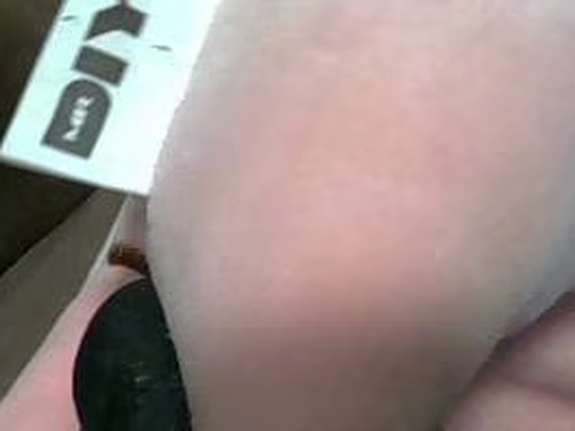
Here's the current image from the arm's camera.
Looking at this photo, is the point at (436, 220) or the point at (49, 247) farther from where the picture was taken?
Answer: the point at (49, 247)
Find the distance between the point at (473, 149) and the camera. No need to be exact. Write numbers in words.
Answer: seven centimetres
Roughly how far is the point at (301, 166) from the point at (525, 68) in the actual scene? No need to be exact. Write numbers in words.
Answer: two centimetres
